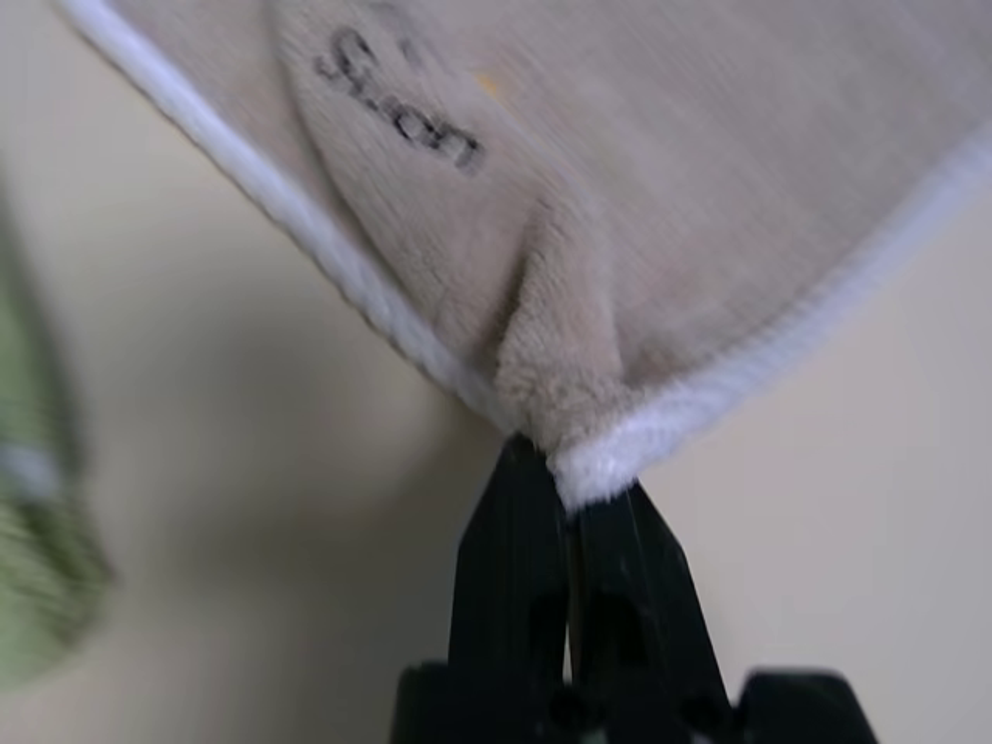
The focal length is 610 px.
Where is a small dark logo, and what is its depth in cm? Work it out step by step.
Pixel: (349, 68)
Opposite edges: (331, 47), (471, 173)
Size in the image = sqrt((471 - 331)^2 + (173 - 47)^2) = 188 px
Actual size: about 4.3 cm
Distance from the camera = focal length * actual size / size in the image = 610 * 4.3 / 188 = 14.0 cm
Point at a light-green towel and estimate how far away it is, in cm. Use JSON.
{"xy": [53, 574], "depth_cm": 12.4}
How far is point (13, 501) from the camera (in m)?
0.118
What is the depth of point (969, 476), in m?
0.172
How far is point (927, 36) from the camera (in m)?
0.179
